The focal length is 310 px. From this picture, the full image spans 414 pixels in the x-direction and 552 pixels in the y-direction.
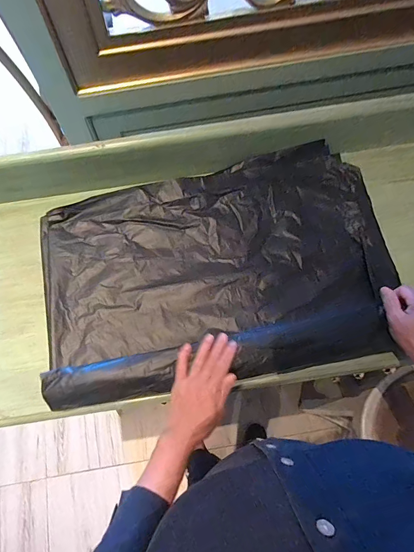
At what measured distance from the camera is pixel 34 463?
3.614 feet

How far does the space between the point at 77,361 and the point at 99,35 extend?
58.0 cm

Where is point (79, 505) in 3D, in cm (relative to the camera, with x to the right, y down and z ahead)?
(-46.8, 84.8, 104.8)

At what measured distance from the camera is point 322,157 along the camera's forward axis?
633 mm

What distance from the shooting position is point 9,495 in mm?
1054

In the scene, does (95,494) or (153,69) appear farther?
(95,494)

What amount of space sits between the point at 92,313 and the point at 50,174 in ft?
0.887

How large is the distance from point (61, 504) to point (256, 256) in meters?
1.185

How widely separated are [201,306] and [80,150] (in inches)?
13.50

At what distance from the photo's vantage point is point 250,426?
1180 millimetres

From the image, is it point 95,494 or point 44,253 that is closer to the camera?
point 44,253

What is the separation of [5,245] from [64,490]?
100.9 centimetres

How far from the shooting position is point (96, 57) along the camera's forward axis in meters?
0.635

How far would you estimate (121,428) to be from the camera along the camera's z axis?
45.81 inches

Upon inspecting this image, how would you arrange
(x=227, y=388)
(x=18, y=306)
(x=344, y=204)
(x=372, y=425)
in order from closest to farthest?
(x=227, y=388)
(x=18, y=306)
(x=344, y=204)
(x=372, y=425)

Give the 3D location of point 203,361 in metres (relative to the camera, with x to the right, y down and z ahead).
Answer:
(-0.005, 0.125, 0.441)

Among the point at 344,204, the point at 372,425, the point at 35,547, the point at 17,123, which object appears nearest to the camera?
the point at 344,204

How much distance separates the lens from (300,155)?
63.1cm

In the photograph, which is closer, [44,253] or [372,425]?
[44,253]

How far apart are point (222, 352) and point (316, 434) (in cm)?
96.0

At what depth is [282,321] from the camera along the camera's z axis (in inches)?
20.27

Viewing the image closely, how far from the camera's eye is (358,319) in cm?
51.8

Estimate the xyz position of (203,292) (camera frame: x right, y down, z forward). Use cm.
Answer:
(-0.7, 3.1, 54.1)
